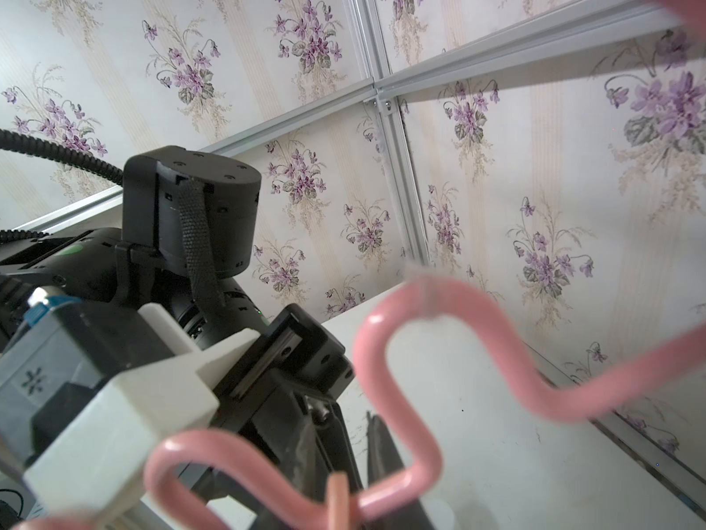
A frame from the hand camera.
depth from camera for the surface at <647, 30>
=> Estimated at 21.1 cm.
At what distance from the camera does the clip located at <338, 499> appear?
=> Looks like 7.0 cm.
Of the surface at <49, 263> and the surface at <677, 94>, is the latter farther from the camera? (Y/N)
=> Y.
How distant is the surface at <276, 137> from the surface at <484, 263>?
=> Approximately 45.0 cm.
Please report how much more distance separates the camera from the surface at <276, 137> than from the surface at <651, 407>.
=> by 23.5 cm
Measure how far the clip located at <338, 499> and the surface at <651, 407> are from each other.
=> 43.7 cm or so.
